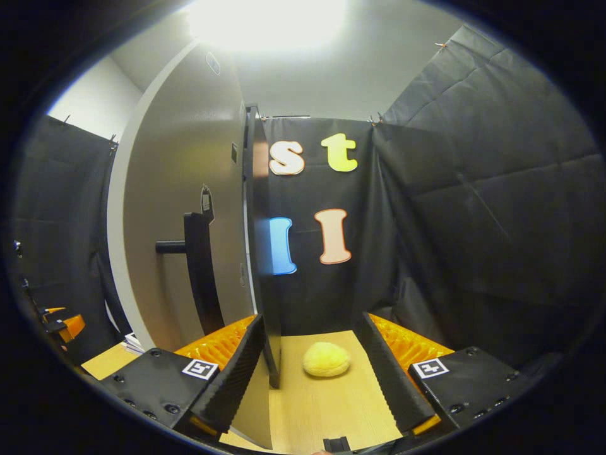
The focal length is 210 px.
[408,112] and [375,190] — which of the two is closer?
[408,112]

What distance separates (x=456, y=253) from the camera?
52.7cm

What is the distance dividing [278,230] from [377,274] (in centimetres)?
58.6

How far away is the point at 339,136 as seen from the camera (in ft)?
3.490

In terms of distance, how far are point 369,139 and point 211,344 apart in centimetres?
130.4

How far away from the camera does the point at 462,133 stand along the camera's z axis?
411 mm

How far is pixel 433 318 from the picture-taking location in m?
0.649

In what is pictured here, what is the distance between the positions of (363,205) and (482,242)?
684 millimetres

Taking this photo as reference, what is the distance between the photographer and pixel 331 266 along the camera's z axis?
97.4 centimetres

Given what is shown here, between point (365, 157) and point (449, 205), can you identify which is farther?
point (365, 157)

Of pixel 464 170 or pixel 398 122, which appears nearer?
pixel 464 170

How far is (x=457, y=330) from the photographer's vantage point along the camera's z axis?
488 mm

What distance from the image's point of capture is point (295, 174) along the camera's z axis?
98.3cm

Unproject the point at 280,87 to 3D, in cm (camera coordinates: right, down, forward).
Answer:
(-16.9, -110.1, 106.4)

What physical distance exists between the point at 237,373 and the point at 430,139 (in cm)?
85.9

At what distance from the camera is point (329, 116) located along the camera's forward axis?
3.631ft

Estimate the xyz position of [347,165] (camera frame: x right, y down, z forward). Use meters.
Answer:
(0.244, -0.389, 1.044)

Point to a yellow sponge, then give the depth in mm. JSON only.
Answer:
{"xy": [326, 359], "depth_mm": 509}
